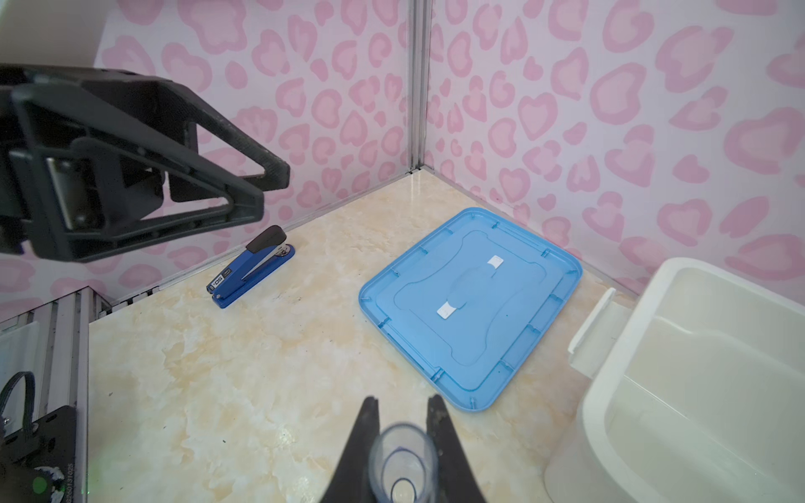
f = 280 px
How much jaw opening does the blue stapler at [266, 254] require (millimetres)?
53 millimetres
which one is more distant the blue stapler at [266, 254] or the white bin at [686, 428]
the blue stapler
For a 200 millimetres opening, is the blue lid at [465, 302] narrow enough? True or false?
false
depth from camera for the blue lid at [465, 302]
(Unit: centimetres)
44.9 centimetres
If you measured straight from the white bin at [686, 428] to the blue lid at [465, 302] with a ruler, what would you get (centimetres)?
28.5 centimetres
